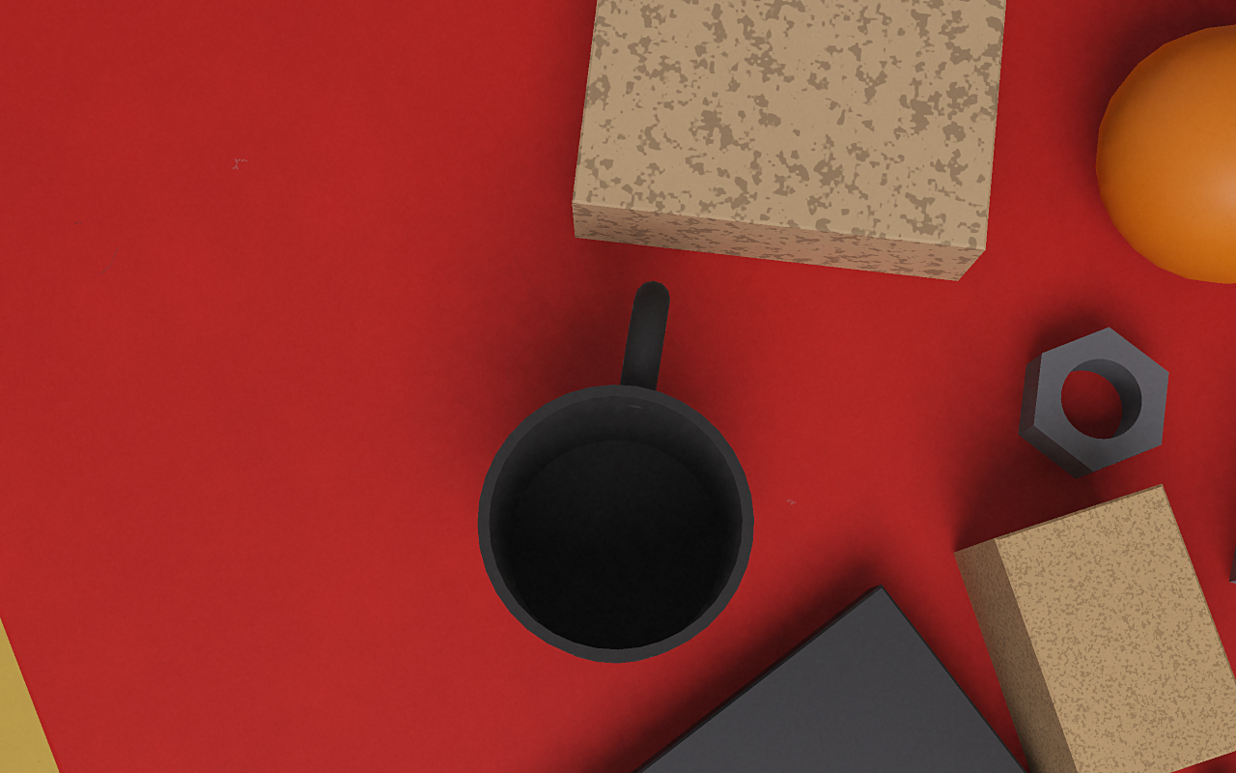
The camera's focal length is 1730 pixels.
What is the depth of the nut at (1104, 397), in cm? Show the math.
Physical size: about 4.7 cm
Opposite edges: (1019, 431), (1167, 373)
Apparent size = sqrt((1167 - 1019)^2 + (431 - 373)^2) = 159 px
Depth = focal length * physical size / apparent size = 1730 * 4.7 / 159 = 51.1 cm
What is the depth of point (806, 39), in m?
0.513
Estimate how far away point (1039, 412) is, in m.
0.518
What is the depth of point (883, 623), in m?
0.503
